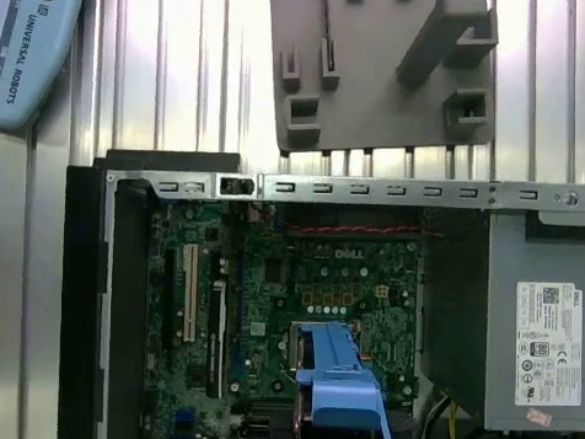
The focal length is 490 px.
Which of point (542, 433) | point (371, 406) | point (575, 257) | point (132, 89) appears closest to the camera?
point (371, 406)

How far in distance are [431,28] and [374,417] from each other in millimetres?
312

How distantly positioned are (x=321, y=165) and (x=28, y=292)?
303 mm

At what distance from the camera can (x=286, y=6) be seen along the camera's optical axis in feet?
1.546

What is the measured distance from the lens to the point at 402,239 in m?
0.449

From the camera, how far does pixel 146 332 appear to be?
43.7cm

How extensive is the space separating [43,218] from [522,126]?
1.543ft

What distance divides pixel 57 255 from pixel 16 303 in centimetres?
5.9

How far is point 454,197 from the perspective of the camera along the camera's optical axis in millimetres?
293

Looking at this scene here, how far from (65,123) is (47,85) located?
0.143ft

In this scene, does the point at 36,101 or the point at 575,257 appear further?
the point at 36,101

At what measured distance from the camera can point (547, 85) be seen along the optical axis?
476 millimetres

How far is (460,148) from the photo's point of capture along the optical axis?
46.9 centimetres

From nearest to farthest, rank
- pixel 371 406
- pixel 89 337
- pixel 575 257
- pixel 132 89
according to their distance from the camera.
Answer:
pixel 371 406 → pixel 89 337 → pixel 575 257 → pixel 132 89

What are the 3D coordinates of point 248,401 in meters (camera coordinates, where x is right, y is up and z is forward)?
(-0.040, -0.165, 0.434)

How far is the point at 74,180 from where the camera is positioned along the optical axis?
28.9 centimetres

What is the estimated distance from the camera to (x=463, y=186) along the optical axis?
293mm

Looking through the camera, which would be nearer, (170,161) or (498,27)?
(170,161)

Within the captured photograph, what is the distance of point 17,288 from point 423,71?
0.426 metres

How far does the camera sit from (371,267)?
446mm

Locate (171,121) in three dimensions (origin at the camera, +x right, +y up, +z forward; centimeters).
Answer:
(-11.5, 9.3, 47.2)

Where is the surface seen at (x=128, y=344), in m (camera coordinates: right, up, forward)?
(-0.119, -0.091, 0.350)

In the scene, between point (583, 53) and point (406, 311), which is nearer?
point (406, 311)
